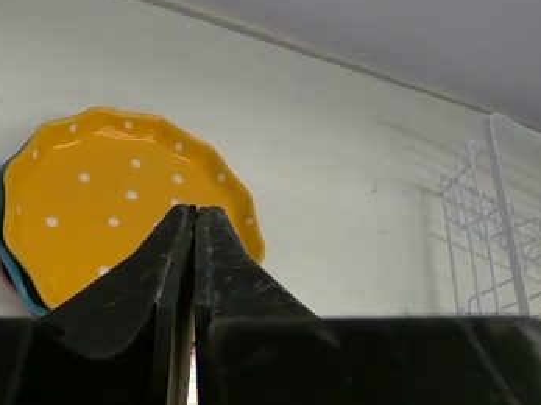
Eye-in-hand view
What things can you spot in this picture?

Yellow plate, blue item beneath it, white wire rack, dark gripper

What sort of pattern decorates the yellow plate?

White polka dots

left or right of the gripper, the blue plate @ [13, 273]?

left

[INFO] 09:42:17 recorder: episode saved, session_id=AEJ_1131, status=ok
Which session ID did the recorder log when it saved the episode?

The logged session ID is AEJ_1131.

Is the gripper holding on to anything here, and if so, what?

Nothing that can be clearly seen

